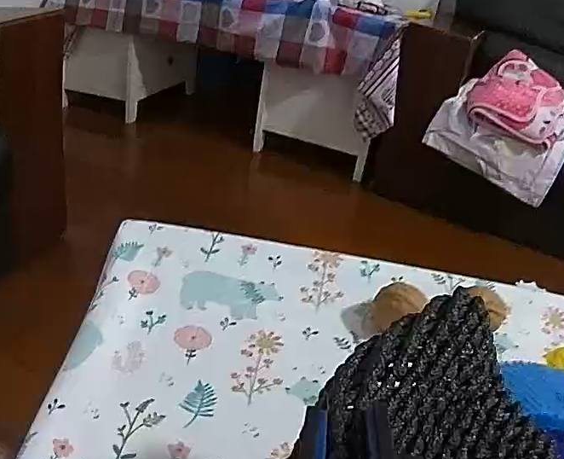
is the surface at <233, 188> more distant from the lens than the surface at <57, 385> Yes
Along the viewing direction, how far away is the surface at <307, 299>? Answer in metres. Digits only. 0.35
Can you tell how far the surface at <365, 231> is from the camera? Answer in metres. Digits only. 1.43
